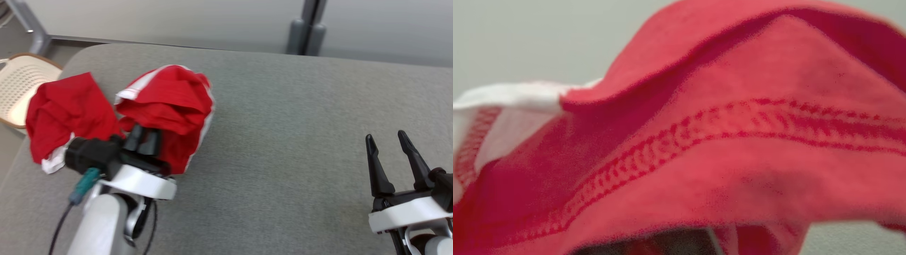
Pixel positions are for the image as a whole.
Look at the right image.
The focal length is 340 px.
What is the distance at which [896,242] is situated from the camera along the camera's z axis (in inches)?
17.28

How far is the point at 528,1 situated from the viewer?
1.930ft

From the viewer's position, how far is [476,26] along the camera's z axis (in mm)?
579

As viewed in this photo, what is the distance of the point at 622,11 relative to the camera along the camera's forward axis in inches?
25.05

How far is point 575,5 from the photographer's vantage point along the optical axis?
61.1 cm

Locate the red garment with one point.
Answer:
(718, 162)

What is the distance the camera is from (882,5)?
0.744 meters

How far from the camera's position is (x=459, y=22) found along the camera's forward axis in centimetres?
57.0
